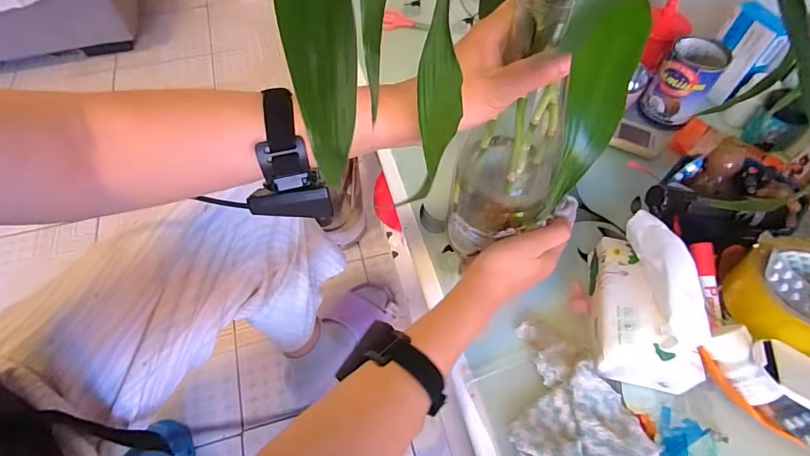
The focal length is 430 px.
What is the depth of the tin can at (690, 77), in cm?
61.1
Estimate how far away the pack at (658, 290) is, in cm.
41.7
